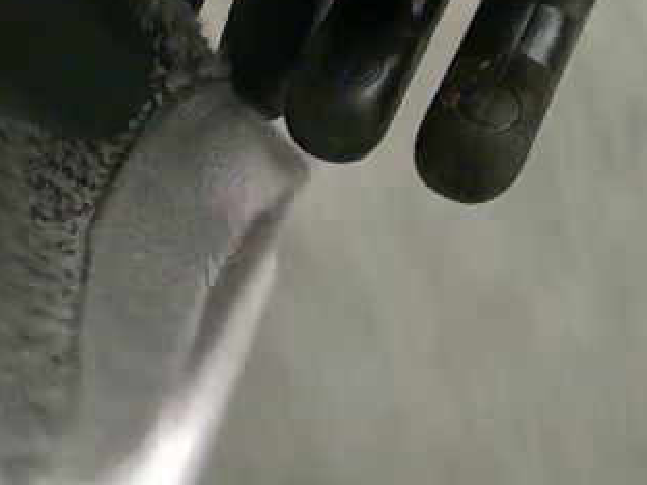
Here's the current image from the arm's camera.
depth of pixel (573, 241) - 63.4 cm
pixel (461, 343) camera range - 68.0 cm
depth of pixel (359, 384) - 71.3 cm
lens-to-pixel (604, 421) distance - 68.5 cm
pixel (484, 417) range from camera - 70.2 cm
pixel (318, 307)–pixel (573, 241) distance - 20.4 cm
